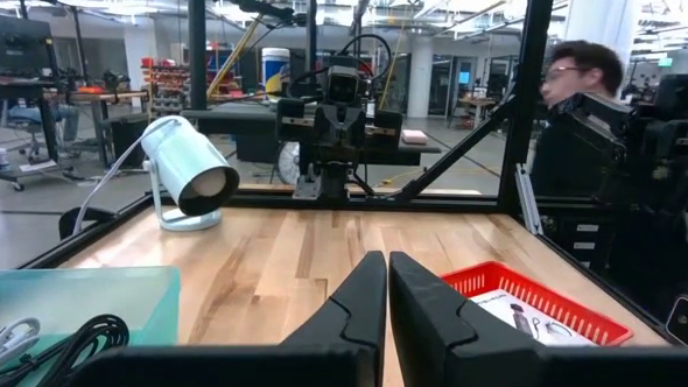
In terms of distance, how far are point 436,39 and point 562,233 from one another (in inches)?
129.48

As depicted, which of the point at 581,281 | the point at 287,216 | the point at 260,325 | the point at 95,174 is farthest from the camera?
the point at 95,174

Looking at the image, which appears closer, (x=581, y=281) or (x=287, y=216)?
(x=581, y=281)

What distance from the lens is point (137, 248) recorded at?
1.547 feet

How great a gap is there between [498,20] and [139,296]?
12.938ft

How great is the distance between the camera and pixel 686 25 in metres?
3.291

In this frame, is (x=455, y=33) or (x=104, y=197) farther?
(x=455, y=33)

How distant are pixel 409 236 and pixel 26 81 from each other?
389.4cm

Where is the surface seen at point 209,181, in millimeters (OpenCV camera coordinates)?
(-200, -18, 569)

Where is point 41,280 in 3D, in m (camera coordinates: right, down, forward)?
(-0.270, 0.078, 0.339)

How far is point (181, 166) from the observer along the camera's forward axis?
20.58 inches

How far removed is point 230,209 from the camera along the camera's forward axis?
0.591 metres

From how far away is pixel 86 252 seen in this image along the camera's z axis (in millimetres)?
461

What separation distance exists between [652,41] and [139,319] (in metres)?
4.577

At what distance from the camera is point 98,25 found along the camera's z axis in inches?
145.51

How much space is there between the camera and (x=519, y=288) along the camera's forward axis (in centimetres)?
38.0

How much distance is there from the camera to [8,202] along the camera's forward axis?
2.688 metres

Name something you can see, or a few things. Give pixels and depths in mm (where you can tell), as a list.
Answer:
- teal bin (82,303): 337 mm
- person (570,79)
